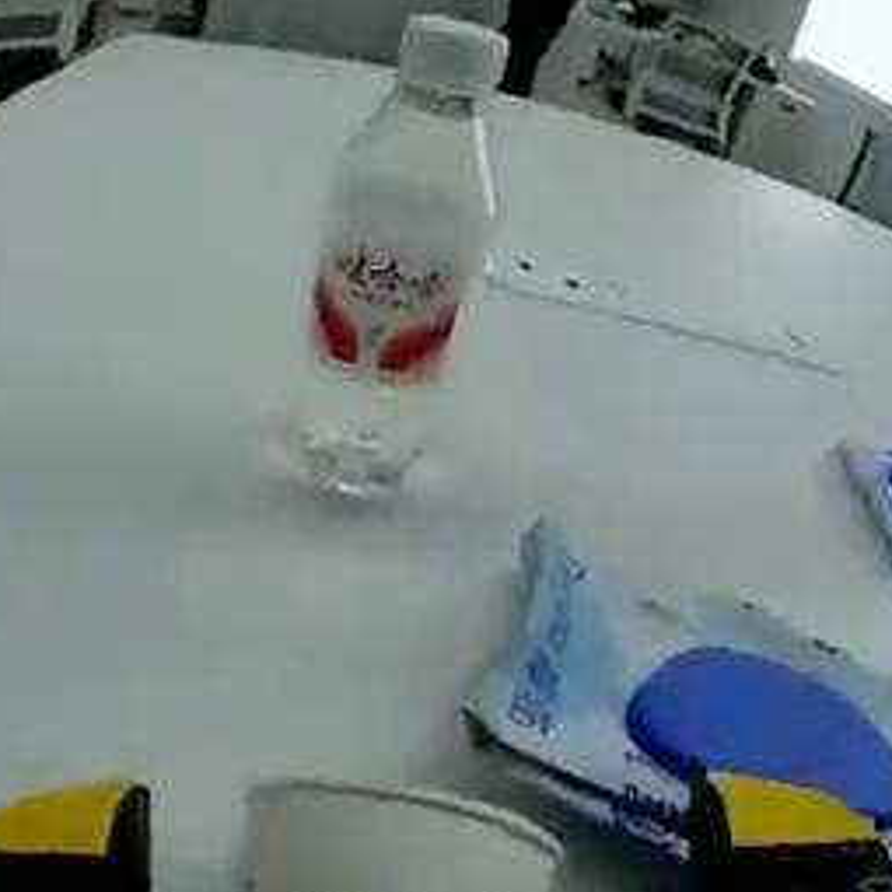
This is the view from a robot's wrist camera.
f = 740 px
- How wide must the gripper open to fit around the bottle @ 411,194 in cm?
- My estimate is 5.0 cm.
